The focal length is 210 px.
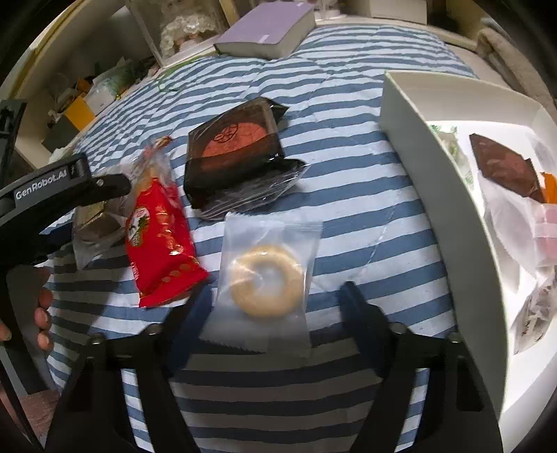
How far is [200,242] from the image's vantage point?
0.421 ft

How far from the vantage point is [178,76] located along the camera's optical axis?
0.229m

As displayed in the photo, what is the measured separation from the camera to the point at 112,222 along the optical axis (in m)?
0.134

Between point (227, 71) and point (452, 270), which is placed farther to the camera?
point (227, 71)

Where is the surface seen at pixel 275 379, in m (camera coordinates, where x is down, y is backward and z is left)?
(0.079, -0.093, -0.001)

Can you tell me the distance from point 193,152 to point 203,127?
0.026 metres

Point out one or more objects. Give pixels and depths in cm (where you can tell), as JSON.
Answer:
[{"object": "gold-wrapped snack", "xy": [94, 223], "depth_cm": 12.7}, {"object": "box", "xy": [435, 195], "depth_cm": 9.1}, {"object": "ring biscuit", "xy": [266, 281]}]

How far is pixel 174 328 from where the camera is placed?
6.9cm

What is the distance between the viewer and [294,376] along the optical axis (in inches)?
3.64

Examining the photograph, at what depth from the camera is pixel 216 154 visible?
124 millimetres

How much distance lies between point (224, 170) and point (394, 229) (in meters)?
0.103

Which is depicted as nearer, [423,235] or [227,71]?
[423,235]

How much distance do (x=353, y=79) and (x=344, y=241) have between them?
159 millimetres

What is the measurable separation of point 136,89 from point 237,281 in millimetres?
432

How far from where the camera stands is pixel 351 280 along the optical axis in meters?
0.105

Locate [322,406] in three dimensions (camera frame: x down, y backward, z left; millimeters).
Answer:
(93, -82, -25)

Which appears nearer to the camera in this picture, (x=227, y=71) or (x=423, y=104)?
(x=423, y=104)

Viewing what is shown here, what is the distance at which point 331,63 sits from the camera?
17.7 centimetres
